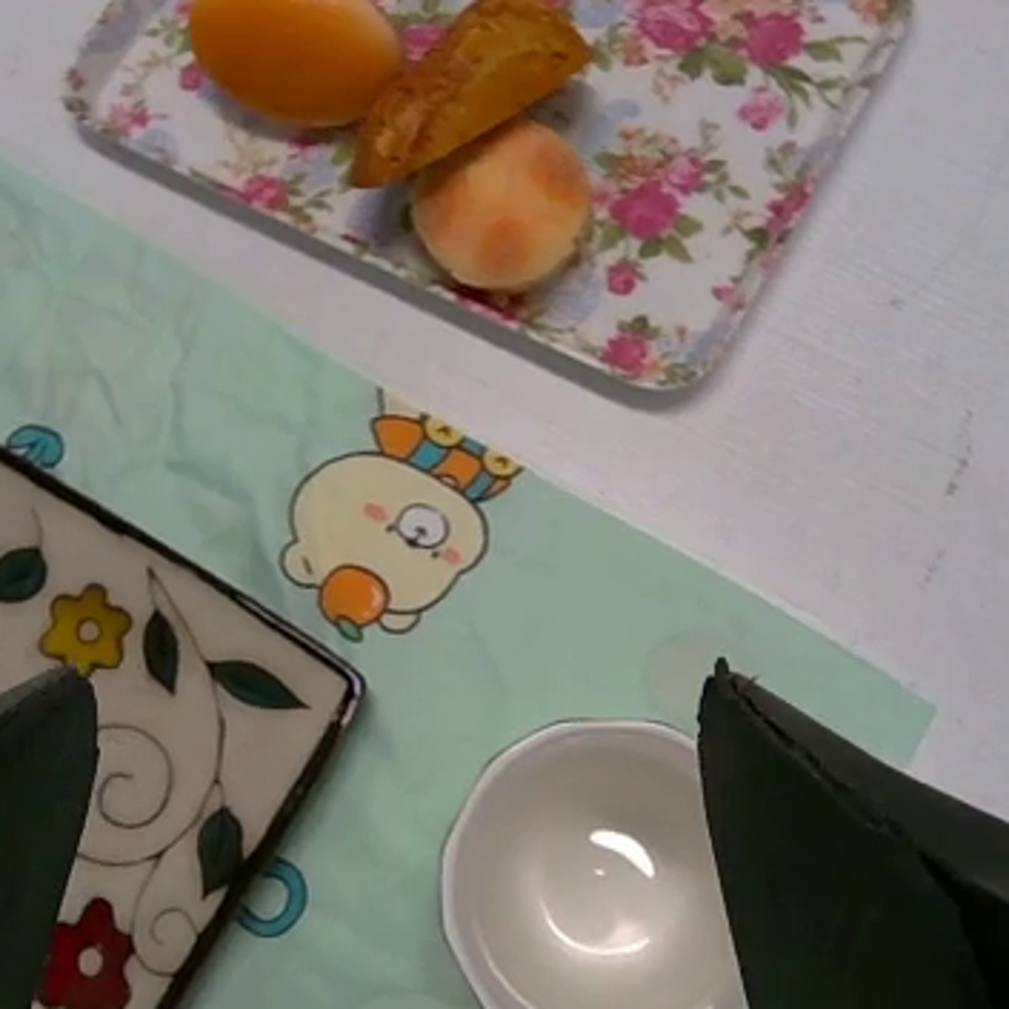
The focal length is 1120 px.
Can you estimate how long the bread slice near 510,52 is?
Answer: approx. 9.1cm
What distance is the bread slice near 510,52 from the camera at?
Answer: approx. 39.2cm
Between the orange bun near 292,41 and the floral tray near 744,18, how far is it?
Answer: approx. 18.1cm
